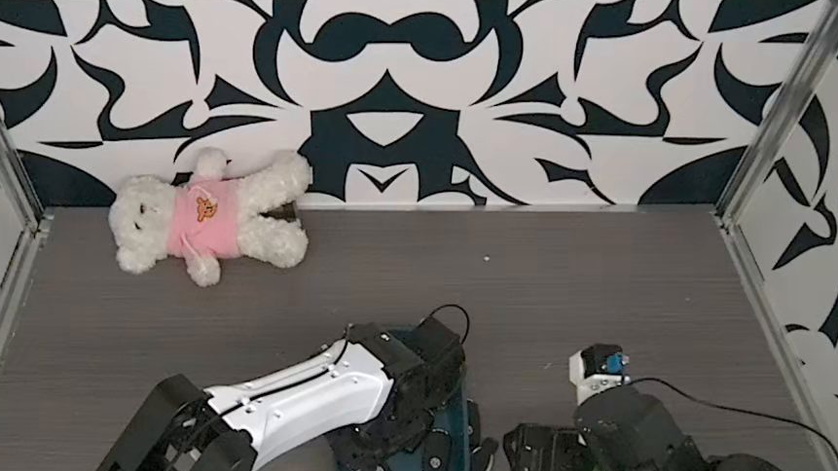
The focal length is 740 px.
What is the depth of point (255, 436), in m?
0.523
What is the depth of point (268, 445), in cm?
53.4
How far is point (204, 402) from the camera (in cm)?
53.5
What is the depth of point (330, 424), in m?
0.605
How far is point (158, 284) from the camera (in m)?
1.125
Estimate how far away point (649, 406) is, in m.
0.560
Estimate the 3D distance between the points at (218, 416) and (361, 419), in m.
0.156
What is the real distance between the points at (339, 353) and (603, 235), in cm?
75.0
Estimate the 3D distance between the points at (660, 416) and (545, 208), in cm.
73.7
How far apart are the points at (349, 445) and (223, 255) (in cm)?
40.5
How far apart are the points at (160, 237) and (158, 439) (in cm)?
60.5
